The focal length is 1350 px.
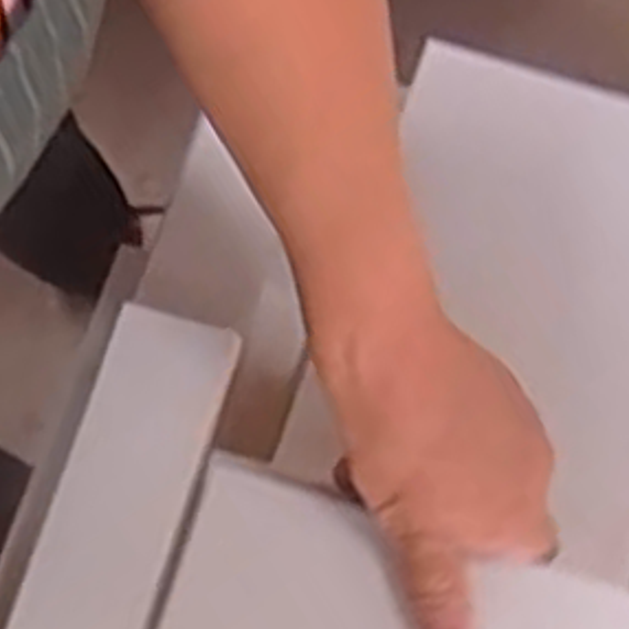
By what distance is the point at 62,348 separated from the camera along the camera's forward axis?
1291 millimetres

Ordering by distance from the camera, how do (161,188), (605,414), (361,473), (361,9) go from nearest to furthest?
(361,9) → (361,473) → (605,414) → (161,188)

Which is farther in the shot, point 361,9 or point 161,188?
point 161,188

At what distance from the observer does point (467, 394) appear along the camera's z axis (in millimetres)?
485

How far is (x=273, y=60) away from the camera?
43.6cm

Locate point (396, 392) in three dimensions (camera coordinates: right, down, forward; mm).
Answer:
(29, 27, 470)

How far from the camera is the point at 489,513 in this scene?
19.29 inches

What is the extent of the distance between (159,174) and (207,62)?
2.932ft

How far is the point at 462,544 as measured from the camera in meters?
0.494

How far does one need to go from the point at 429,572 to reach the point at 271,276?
17.7 cm

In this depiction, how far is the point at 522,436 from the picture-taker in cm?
49.4

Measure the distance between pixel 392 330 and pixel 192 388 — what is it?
0.342ft

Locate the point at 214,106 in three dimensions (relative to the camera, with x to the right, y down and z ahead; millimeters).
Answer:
(-33, -70, 451)

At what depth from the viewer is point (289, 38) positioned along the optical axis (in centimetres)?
43.2

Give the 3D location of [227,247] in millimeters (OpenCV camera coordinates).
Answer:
(-39, -30, 604)

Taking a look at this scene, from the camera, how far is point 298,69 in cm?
43.7

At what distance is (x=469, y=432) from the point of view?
1.575ft

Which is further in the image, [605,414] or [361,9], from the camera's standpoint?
[605,414]

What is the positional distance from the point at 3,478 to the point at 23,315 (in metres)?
0.308

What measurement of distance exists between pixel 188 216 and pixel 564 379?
0.180 m

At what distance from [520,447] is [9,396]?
34.19 inches

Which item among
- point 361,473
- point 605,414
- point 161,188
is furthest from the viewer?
point 161,188
